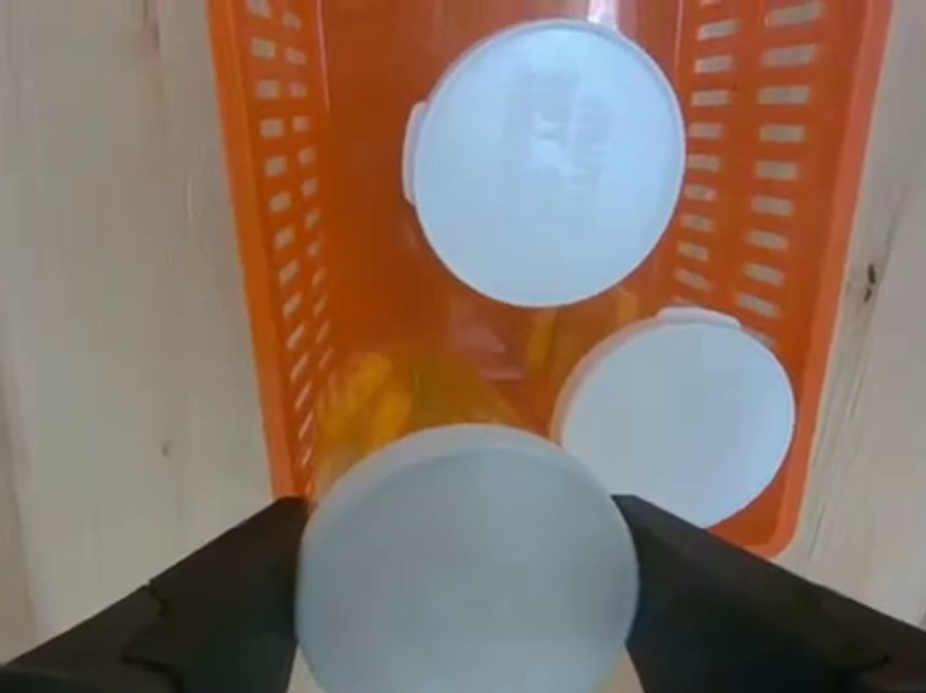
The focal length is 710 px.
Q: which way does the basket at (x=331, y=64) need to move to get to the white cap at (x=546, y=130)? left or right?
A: right
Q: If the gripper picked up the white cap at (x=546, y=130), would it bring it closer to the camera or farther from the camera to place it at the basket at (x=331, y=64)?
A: farther
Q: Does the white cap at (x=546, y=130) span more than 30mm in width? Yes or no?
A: yes
